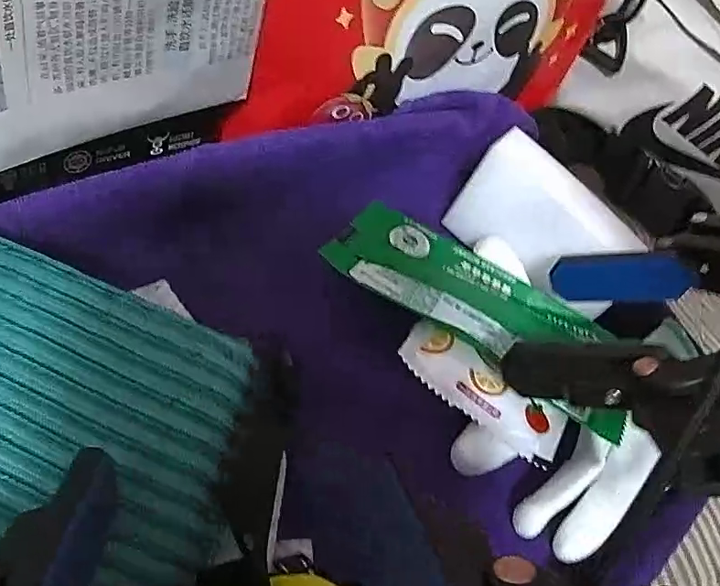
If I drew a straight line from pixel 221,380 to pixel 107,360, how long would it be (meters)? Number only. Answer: 0.031
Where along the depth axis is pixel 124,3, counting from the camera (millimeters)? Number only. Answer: 143
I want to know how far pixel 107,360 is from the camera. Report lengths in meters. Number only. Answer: 0.126
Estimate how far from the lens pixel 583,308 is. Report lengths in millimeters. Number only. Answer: 228
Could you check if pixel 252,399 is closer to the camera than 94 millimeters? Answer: No
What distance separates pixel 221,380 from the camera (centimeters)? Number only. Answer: 14.3
